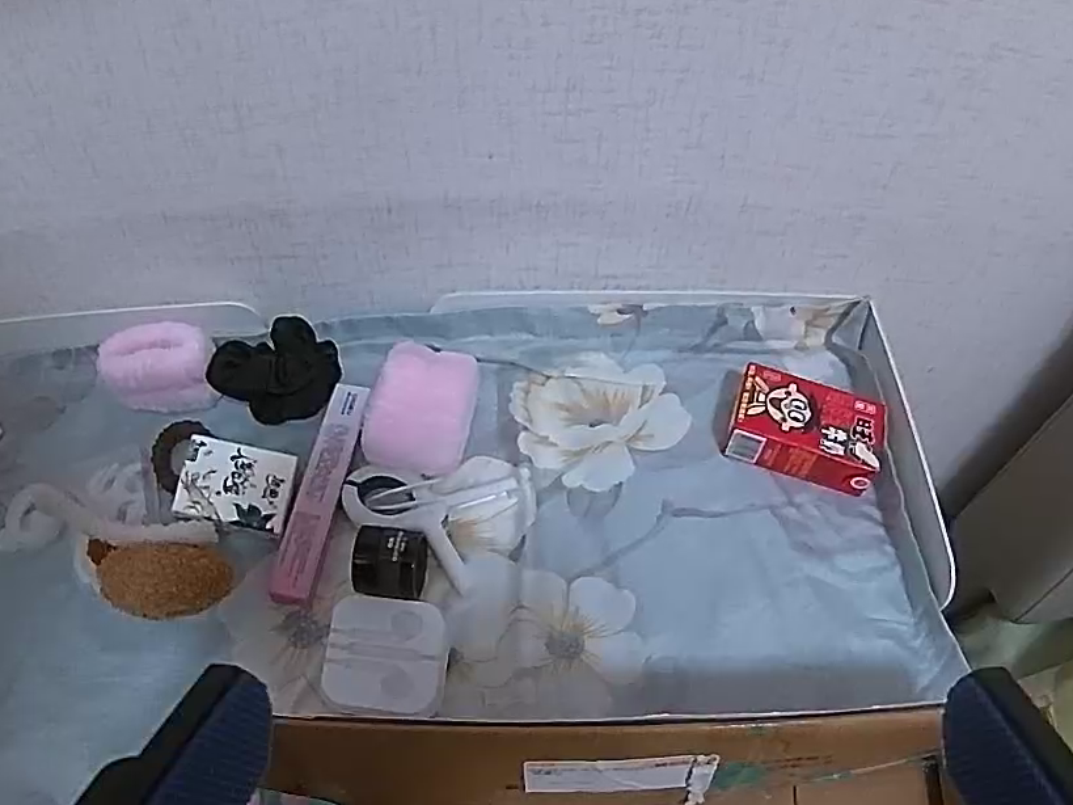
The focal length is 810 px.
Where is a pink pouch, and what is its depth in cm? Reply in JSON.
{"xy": [418, 405], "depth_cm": 43.9}
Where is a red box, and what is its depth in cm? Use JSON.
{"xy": [805, 426], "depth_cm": 42.2}
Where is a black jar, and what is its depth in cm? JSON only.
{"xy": [389, 561], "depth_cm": 38.2}
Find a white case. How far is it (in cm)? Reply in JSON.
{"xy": [385, 657], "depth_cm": 37.0}
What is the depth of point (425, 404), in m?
0.440
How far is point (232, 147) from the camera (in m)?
0.342
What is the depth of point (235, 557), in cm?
39.1
